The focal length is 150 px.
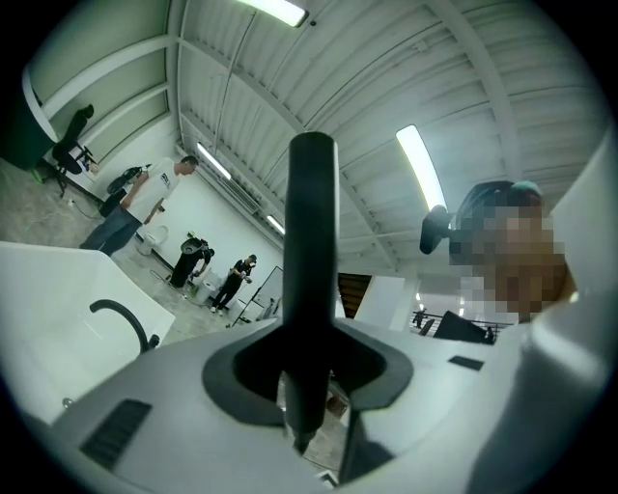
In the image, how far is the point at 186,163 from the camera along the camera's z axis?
133.7 cm

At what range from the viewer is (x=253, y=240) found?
436.7cm

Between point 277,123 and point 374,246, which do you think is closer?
point 277,123

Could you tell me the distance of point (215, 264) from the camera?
3718mm

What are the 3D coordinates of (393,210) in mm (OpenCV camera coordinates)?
(1227, -521, 1913)

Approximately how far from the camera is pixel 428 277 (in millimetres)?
2168

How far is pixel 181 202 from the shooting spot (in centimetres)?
324.0

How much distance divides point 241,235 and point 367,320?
399.4 cm

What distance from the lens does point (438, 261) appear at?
2.024m

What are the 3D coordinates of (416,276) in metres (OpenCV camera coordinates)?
(1.900, 0.527, 2.207)

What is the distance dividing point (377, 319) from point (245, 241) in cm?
400.8

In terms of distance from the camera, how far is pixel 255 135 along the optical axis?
2033mm

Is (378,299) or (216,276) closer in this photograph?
(378,299)

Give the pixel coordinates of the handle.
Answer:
[312,241]

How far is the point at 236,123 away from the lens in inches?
77.72

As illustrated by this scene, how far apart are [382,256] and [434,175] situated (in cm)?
198.2

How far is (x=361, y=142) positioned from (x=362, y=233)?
162.4 centimetres
